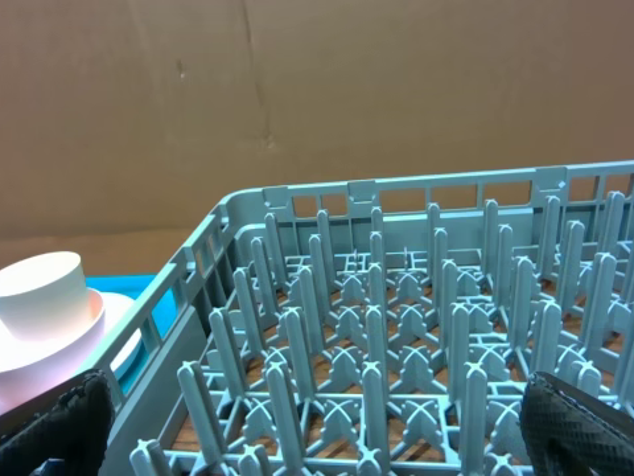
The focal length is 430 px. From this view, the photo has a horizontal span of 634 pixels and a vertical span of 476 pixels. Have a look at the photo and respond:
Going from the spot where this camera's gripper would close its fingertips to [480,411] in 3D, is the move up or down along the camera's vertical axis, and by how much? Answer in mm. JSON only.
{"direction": "down", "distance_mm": 54}

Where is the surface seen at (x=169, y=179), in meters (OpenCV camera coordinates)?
(-0.217, -0.087, 0.631)

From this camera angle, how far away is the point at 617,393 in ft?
0.911

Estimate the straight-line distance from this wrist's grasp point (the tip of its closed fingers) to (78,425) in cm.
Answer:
4.7

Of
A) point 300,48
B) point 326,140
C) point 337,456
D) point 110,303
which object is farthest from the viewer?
point 326,140

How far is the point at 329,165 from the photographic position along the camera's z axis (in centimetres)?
58.5

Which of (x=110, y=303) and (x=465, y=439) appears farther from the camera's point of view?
(x=110, y=303)

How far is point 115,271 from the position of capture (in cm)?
57.0

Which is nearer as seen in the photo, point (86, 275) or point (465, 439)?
point (465, 439)

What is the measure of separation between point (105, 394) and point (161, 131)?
56.4 cm

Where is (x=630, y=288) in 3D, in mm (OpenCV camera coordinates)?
(254, 41, 345)

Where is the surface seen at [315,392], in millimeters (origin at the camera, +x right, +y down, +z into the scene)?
(-1, 114, 317)

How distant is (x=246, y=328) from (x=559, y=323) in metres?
0.232

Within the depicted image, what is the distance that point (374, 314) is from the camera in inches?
11.71

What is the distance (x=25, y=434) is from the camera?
6.8 centimetres

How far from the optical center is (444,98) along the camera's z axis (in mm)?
524

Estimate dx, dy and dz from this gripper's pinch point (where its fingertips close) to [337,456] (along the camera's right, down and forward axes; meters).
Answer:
(0.014, 0.105, 0.179)

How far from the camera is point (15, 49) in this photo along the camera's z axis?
1.892 ft

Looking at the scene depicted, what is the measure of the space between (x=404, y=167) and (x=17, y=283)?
446 mm

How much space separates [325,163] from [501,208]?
242 millimetres

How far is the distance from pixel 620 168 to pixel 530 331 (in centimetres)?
16.5

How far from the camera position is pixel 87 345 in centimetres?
35.0

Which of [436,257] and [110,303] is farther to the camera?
[110,303]

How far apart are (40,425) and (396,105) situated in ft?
1.727

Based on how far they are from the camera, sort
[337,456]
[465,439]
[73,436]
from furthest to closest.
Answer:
[337,456] → [465,439] → [73,436]

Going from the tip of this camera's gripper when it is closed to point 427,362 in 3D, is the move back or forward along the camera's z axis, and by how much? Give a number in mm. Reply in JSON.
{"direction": "forward", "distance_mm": 210}

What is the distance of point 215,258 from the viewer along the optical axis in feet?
1.366
